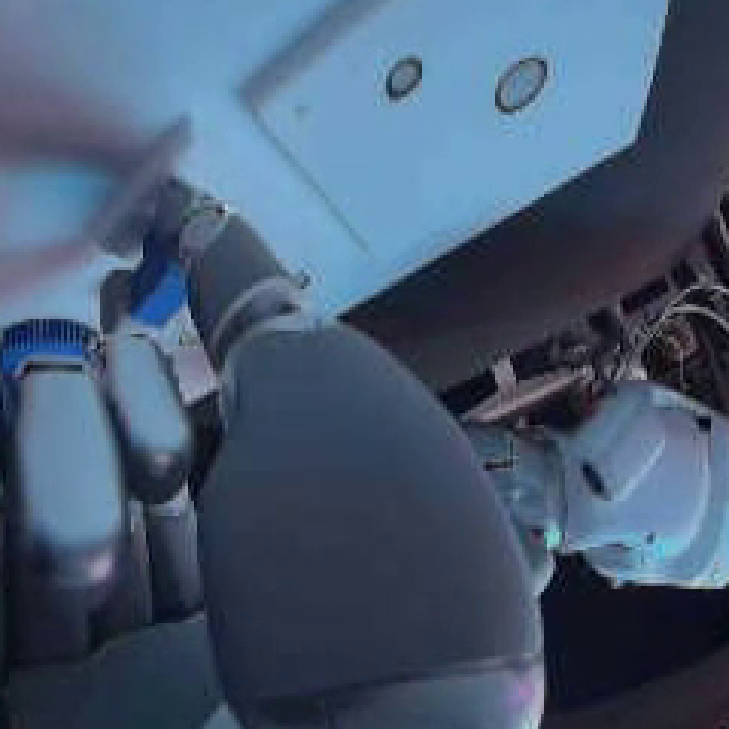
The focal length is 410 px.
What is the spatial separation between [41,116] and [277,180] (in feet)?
0.265

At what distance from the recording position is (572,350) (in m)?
1.456

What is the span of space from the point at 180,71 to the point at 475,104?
0.100 m

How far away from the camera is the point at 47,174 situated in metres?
0.090

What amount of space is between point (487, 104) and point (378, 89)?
4.8 cm

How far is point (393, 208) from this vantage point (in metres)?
0.176

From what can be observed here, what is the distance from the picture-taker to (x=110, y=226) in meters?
0.112

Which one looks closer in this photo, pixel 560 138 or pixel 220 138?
pixel 220 138

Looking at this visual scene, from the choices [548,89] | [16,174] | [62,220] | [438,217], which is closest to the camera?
[16,174]

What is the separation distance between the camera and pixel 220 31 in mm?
87

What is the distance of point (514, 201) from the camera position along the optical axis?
0.219 m

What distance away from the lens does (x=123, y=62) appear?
0.079 m

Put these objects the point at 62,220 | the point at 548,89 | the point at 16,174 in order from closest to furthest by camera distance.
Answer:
the point at 16,174, the point at 62,220, the point at 548,89

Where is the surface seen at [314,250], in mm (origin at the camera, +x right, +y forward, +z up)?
(-22, 183, 41)

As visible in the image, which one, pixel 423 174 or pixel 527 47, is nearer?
pixel 527 47

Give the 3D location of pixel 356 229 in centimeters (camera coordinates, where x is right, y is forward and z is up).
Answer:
(-0.2, 17.7, 4.7)

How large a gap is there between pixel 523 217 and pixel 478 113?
0.114 meters

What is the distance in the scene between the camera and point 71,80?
0.074m

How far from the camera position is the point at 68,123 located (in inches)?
3.23

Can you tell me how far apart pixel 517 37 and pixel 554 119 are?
0.056 metres

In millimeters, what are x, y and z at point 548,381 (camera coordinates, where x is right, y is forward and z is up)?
(665, 1452, -43)

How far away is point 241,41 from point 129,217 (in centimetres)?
5.8
